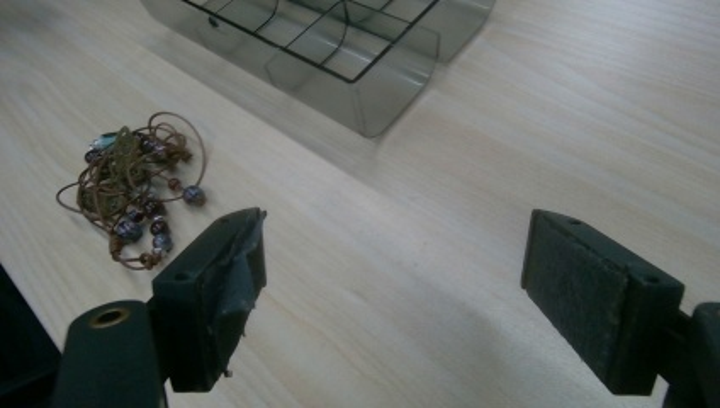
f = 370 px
estimated depth of point (311, 277) (mm): 155
point (666, 170) depth beyond point (561, 374) (mm): 28
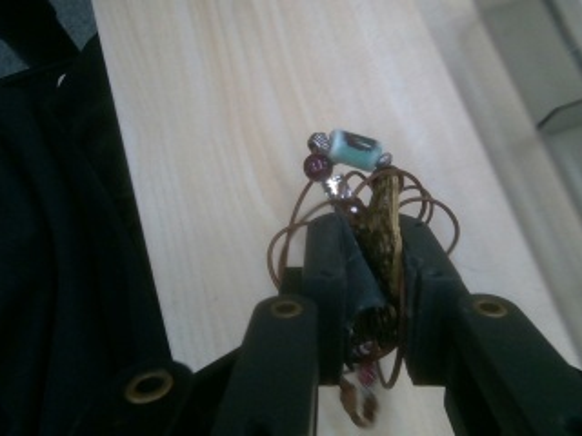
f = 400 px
estimated depth of point (260, 340) (mm): 63
point (195, 164) depth beyond point (542, 275) (mm): 32
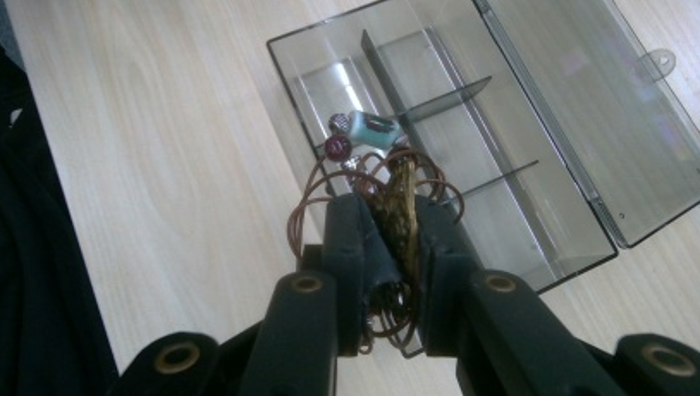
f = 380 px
estimated depth of the divider at (446, 95) (mm): 247
the open smoked-plastic box at (461, 69) depth beyond point (511, 314) (mm): 194
